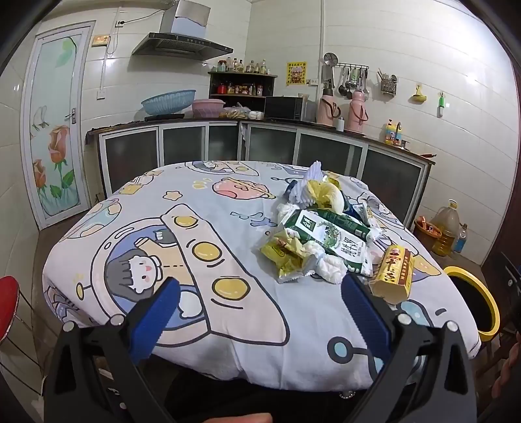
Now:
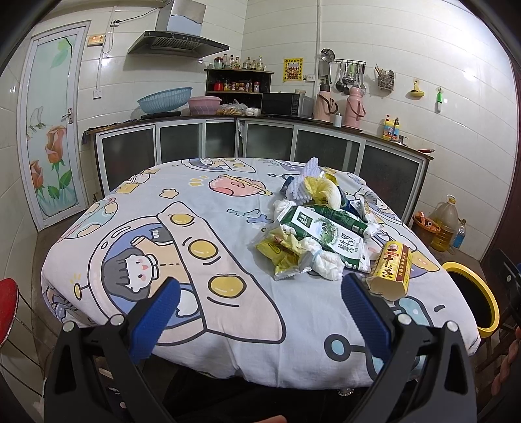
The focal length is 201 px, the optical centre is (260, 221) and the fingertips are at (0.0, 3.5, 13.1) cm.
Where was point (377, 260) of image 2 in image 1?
[379, 264]
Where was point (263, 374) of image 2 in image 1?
[266, 375]
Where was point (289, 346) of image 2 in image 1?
[293, 348]
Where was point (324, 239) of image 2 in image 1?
[327, 243]
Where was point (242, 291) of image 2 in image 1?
[246, 293]
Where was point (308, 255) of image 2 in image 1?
[312, 259]
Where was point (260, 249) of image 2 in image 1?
[264, 252]
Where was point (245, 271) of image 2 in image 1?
[248, 274]
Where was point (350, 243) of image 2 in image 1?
[353, 247]
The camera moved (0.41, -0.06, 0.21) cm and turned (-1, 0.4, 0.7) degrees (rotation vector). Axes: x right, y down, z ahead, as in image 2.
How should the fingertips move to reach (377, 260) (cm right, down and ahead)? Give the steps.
In image 1: (379, 264)
Lens distortion: too large to triangulate
Depth ≈ 28.2 cm
Right of the camera ≈ 19.1 cm
Down from the camera ≈ 6.3 cm
From the fingertips = (right, down, depth) - fingertips = (19.1, 6.3, 28.2) - (0.0, 3.5, 13.1) = (19.1, 2.8, 15.1) cm
Is that point where the fingertips would close? no
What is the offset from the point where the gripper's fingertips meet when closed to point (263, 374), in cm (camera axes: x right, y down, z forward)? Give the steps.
In image 1: (266, 375)
Lens distortion: too large to triangulate
Depth ≈ 15.2 cm
Right of the camera ≈ 0.3 cm
Down from the camera ≈ 14.7 cm
From the fingertips = (right, down, depth) - fingertips = (0.3, 14.7, 15.2) - (0.0, 3.5, 13.1) = (0.3, 11.2, 2.1) cm
Is that point where the fingertips would close? no
